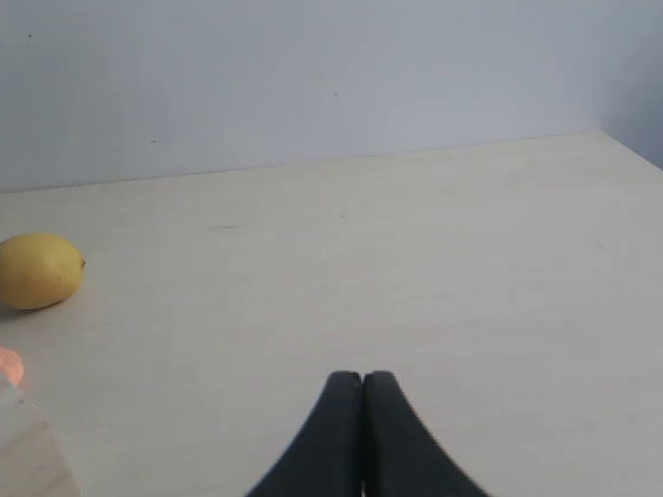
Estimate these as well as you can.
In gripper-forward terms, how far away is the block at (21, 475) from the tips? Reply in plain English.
124 mm.
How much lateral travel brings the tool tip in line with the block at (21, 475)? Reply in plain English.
About 161 mm left.
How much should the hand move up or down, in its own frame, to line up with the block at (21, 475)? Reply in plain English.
123 mm down in the wrist view.
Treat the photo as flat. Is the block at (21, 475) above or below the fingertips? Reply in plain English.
The block at (21, 475) appears below the fingertips in the photo.
